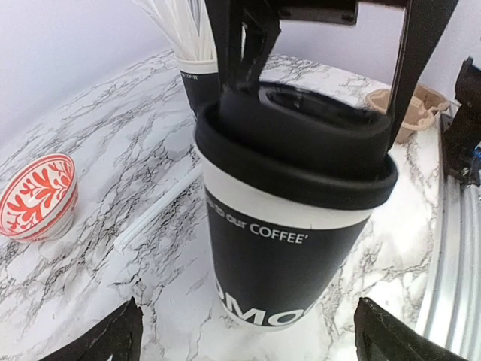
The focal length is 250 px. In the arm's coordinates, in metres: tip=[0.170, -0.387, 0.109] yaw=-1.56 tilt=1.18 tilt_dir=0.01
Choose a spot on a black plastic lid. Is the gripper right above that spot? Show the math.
Black plastic lid: pixel (299, 184)
Going straight down, the gripper lands at: (248, 346)
Error right in the picture ≈ 0.014 m
Error up in the picture ≈ 0.023 m
Picture right, in the arm's axes = (cos(yaw), sin(yaw)) = (cos(-1.56), sin(-1.56)) = (0.011, -1.000)
Picture up, in the arm's axes = (-sin(yaw), cos(yaw)) = (1.000, 0.011)
Move = error right × picture right + error up × picture up = 0.014 × (0.011, -1.000) + 0.023 × (1.000, 0.011) = (0.023, -0.014) m
Goal = tip + move = (0.170, -0.387) + (0.023, -0.014) = (0.193, -0.401) m
Distance to move = √(0.023² + (-0.014)²) = 0.027 m
Lined up (within 0.02 m)? 0.027 ≥ 0.02, so no
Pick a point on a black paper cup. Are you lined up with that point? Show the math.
Black paper cup: pixel (199, 74)
Going straight down, the gripper lands at: (248, 346)
Error right in the picture ≈ -0.053 m
Error up in the picture ≈ 0.258 m
Picture right, in the arm's axes = (cos(yaw), sin(yaw)) = (cos(-1.56), sin(-1.56)) = (0.011, -1.000)
Picture up, in the arm's axes = (-sin(yaw), cos(yaw)) = (1.000, 0.011)
Move = error right × picture right + error up × picture up = -0.053 × (0.011, -1.000) + 0.258 × (1.000, 0.011) = (0.257, 0.056) m
Goal = tip + move = (0.170, -0.387) + (0.257, 0.056) = (0.427, -0.331) m
Distance to move = √(0.257² + 0.056²) = 0.263 m
Lined up (within 0.02 m)? 0.263 ≥ 0.02, so no
